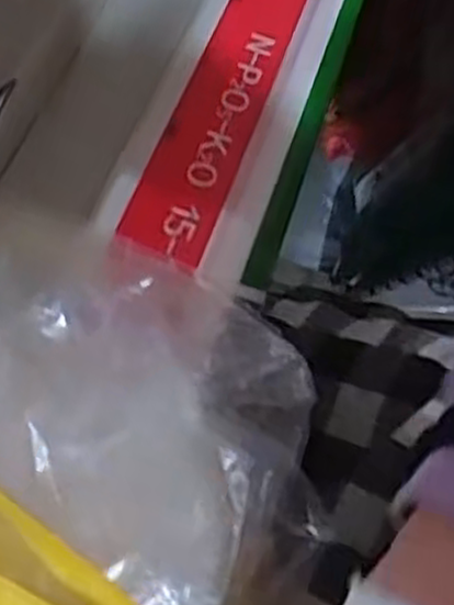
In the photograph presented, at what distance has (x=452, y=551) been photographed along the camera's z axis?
11.85 inches

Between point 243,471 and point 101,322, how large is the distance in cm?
10.4

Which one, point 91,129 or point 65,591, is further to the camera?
point 91,129

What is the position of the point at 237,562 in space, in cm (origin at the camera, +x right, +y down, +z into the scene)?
(0.3, 10.6, 37.6)

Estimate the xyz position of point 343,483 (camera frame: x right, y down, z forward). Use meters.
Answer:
(0.063, 0.098, 0.499)

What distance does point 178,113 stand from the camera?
1.621ft

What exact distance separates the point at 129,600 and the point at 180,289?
14.9 cm

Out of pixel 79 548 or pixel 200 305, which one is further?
pixel 200 305

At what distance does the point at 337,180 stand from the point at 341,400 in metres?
0.97

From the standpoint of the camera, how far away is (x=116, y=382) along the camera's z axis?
16.30 inches

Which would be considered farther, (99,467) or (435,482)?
(99,467)

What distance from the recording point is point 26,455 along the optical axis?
1.252 feet

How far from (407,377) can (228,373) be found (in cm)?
14.6

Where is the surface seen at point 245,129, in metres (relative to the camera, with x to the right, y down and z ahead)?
(0.012, -0.108, 0.508)

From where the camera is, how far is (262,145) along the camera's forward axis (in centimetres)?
51.4

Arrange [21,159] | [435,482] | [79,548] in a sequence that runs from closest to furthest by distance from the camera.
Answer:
[435,482], [79,548], [21,159]

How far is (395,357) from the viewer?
0.54 m

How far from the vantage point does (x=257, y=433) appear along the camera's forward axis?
415mm

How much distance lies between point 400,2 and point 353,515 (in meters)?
0.74

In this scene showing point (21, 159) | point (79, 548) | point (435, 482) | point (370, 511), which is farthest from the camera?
point (370, 511)

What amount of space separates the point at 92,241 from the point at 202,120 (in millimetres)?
115

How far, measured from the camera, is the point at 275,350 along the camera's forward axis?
1.421ft

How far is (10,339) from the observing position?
41.4 centimetres
